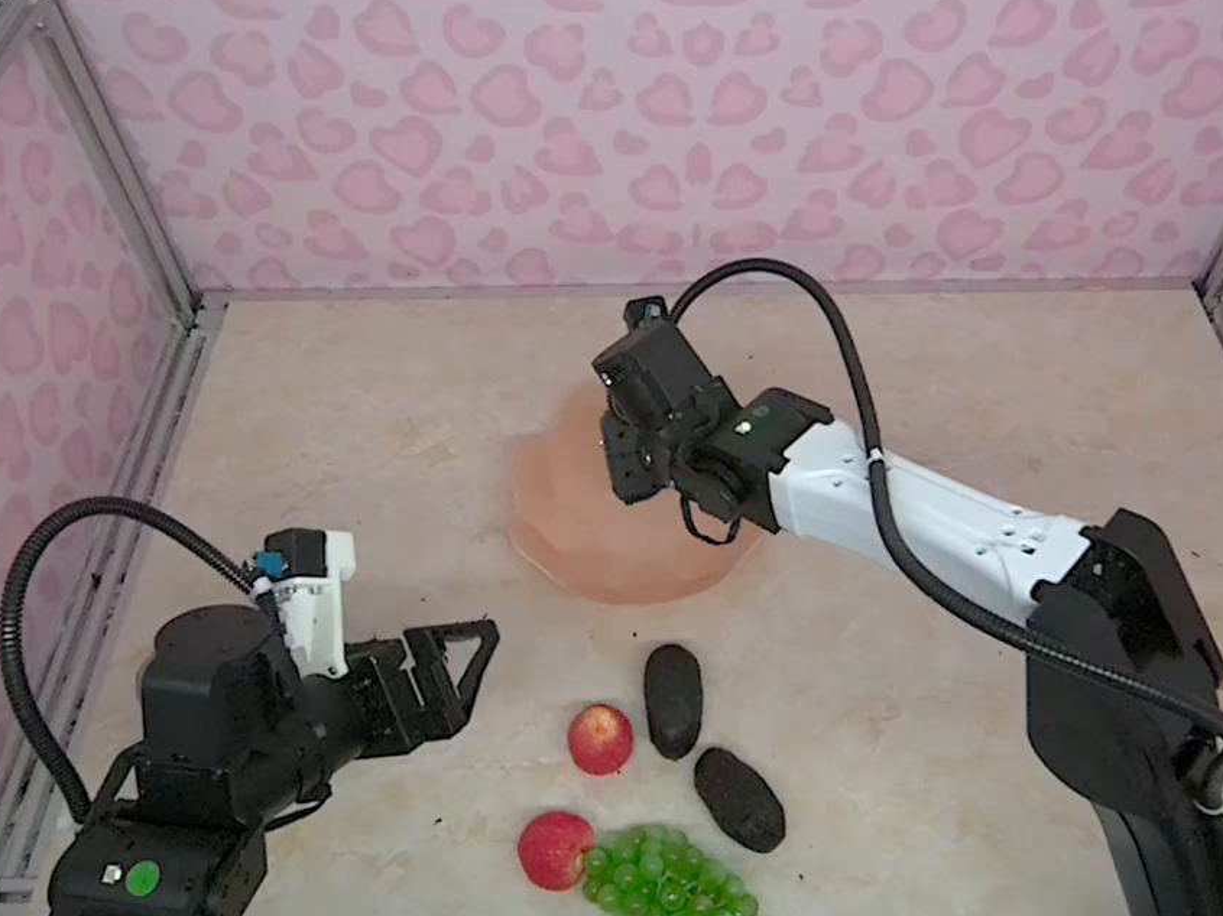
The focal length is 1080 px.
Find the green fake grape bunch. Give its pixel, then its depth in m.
(646, 877), 0.794 m
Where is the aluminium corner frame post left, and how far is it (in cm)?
(138, 179), 113.2 cm
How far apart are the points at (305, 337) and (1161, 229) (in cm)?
96.2
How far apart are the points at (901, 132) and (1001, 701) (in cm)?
56.7
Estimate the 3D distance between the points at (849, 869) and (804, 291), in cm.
45.0
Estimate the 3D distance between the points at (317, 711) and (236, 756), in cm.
8.2
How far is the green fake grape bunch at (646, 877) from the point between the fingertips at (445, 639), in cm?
23.8
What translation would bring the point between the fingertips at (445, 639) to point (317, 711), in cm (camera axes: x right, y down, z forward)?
-5.3, 1.4, -11.8
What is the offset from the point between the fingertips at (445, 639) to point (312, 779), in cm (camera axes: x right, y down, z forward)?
-5.1, 4.8, -13.1
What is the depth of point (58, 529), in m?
0.549
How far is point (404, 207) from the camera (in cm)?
117.6
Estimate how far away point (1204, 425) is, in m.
1.119
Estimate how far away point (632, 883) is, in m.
0.790
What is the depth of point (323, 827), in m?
0.863
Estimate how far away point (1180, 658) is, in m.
0.549
